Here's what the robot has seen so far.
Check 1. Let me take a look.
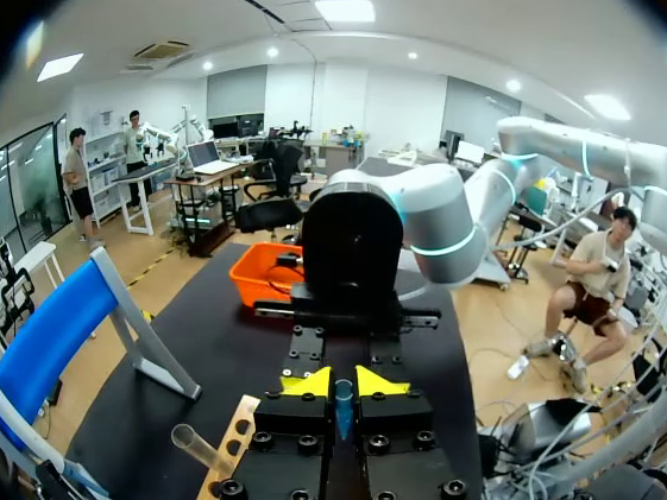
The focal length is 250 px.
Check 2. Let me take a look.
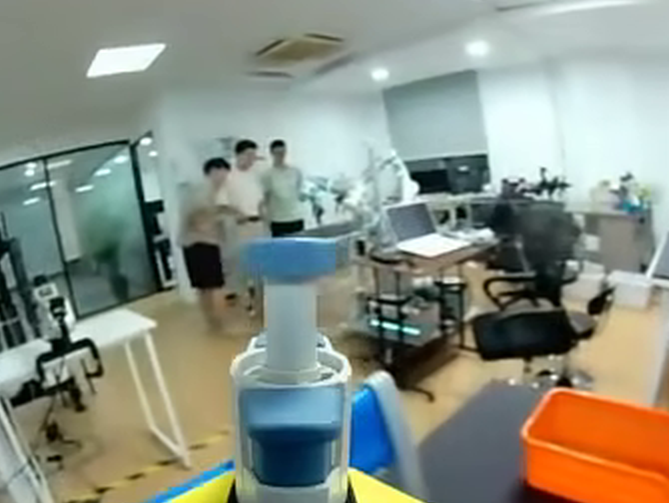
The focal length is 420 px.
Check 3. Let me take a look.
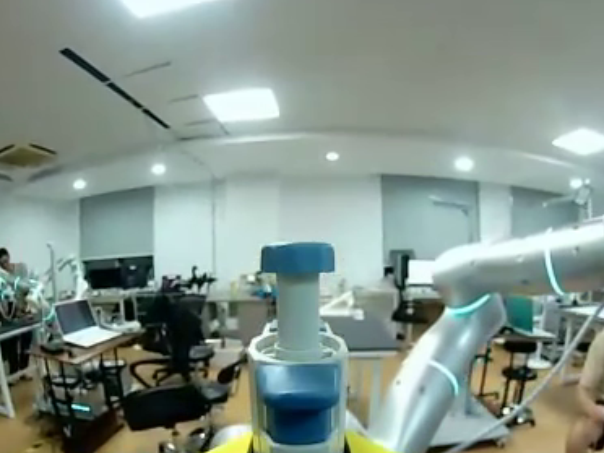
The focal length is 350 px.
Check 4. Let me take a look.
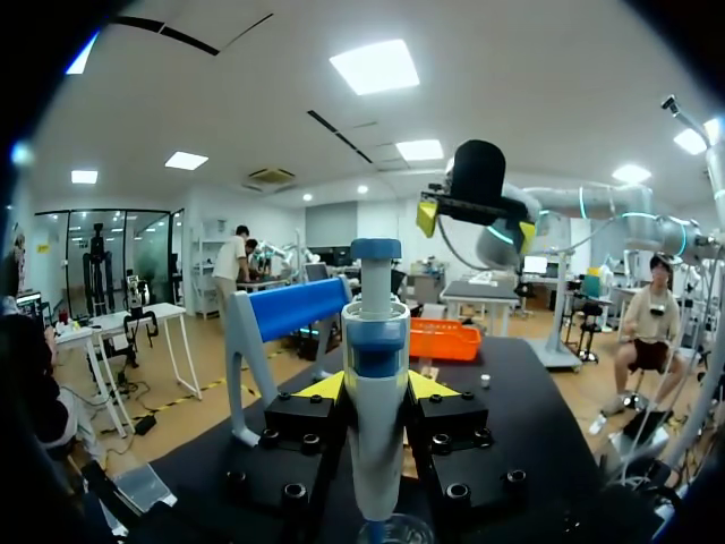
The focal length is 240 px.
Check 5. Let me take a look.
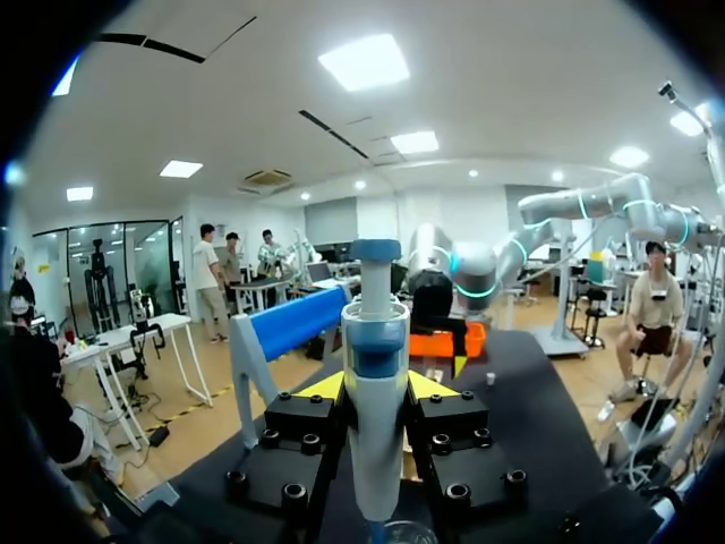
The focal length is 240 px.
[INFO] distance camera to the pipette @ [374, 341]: 0.3 feet.
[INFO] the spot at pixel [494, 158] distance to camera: 10.7 feet.
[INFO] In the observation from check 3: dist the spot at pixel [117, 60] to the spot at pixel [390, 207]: 14.1 feet.
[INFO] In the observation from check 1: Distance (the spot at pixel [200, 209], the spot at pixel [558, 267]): 15.2 feet.
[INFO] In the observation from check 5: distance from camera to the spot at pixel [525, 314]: 10.9 feet.
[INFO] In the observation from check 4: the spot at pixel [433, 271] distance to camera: 13.8 feet.
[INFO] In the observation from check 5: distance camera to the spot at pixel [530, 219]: 2.2 feet.
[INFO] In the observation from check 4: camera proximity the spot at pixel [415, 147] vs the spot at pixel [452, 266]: The spot at pixel [415, 147].
